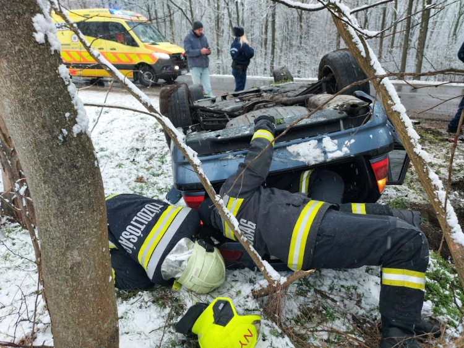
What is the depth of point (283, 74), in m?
5.79
